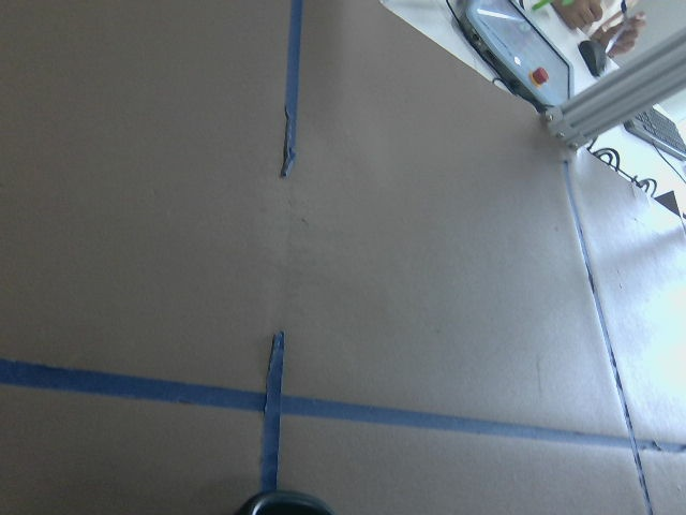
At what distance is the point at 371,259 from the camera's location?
34.7 centimetres

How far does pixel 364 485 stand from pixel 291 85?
27.0 centimetres

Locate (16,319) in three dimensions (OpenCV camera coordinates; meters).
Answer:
(-0.134, 0.024, 0.203)

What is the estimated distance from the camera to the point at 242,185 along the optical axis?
301mm

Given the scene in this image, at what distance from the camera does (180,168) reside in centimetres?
27.8

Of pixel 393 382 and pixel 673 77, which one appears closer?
pixel 393 382

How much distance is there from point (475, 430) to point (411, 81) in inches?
12.26

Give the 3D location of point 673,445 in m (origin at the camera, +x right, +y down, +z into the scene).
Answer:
(0.354, 0.199, 0.530)

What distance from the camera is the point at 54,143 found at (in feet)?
0.783

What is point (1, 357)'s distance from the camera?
0.641ft

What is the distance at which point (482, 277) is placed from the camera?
16.61 inches

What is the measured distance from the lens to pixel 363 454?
0.285 meters

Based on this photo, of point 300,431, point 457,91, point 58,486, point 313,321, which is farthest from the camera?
point 457,91

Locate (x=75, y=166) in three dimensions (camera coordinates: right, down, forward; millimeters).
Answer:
(-130, -45, 241)

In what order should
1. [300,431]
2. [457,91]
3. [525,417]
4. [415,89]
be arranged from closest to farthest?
[300,431], [525,417], [415,89], [457,91]

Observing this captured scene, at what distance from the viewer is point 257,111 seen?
330mm

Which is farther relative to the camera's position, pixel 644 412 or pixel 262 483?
pixel 644 412

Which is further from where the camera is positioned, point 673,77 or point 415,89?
point 673,77

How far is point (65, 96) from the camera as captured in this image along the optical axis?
25.1 cm

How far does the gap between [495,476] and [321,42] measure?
1.157 ft

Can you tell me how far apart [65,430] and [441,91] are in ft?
1.410

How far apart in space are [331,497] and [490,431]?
14.7 centimetres

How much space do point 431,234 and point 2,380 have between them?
0.976ft
